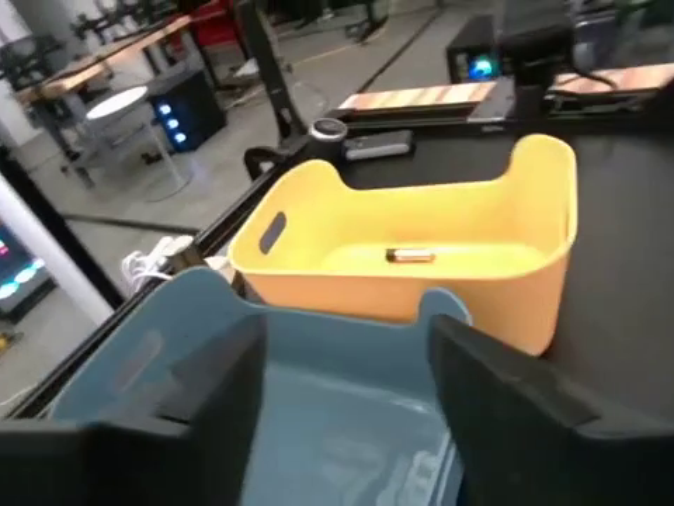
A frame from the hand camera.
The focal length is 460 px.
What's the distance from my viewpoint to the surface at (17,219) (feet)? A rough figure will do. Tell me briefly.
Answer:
The estimated depth of the surface at (17,219) from the camera is 5 feet.
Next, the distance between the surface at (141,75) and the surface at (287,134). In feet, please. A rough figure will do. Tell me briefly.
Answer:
distance from the surface at (141,75) to the surface at (287,134) is roughly 5 feet
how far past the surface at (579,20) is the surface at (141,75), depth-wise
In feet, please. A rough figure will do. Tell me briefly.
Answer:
The front-to-back separation from the surface at (579,20) back to the surface at (141,75) is 10 feet.
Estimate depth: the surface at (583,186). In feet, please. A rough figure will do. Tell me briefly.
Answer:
In camera coordinates, the surface at (583,186) has a depth of 2 feet.
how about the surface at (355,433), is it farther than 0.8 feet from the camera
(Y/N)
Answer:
Y
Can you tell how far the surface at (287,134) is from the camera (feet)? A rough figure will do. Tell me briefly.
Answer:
Measured from the camera, the surface at (287,134) is 12 feet away.
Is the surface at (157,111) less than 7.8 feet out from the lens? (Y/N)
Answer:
N
